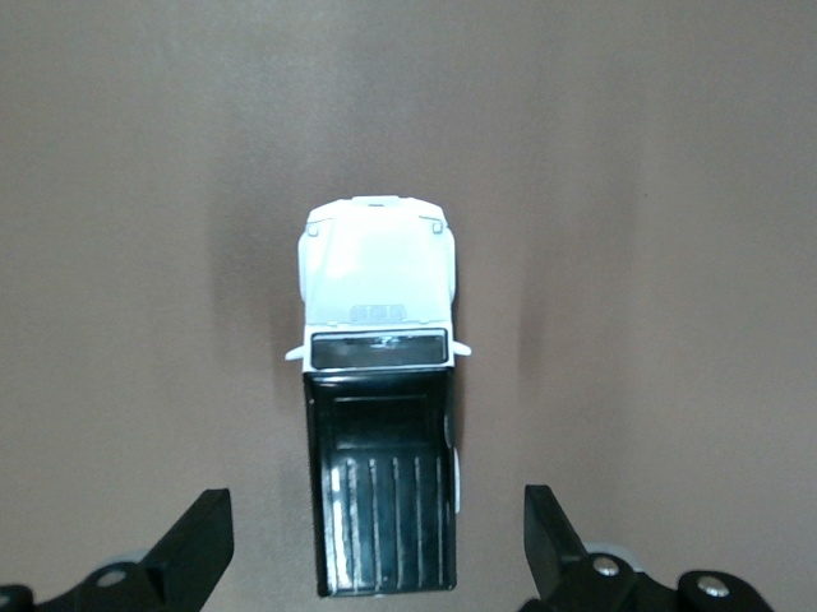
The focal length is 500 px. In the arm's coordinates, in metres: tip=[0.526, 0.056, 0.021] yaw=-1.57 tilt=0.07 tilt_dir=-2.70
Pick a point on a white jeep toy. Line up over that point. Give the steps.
White jeep toy: pixel (383, 510)
Spot straight below the gripper: (381, 498)
Error right in the image ≈ 0.001 m
Error up in the image ≈ 0.007 m (as if seen from straight overhead; perspective puts the point's pixel below the landing spot)
Image right, in the arm's axes = (cos(yaw), sin(yaw)) = (cos(-1.57), sin(-1.57)) = (0.001, -1.000)
Image up, in the arm's axes = (-sin(yaw), cos(yaw)) = (1.000, 0.001)
Move = error right * image right + error up * image up = 0.001 * (0.001, -1.000) + 0.007 * (1.000, 0.001) = (0.007, -0.001) m
Target = tip + move = (0.526, 0.056) + (0.007, -0.001) = (0.533, 0.055) m
Distance to move = sqrt(0.007^2 + (-0.001)^2) = 0.007 m
Lined up before the move (within 0.02 m)? 0.007 < 0.02, so yes
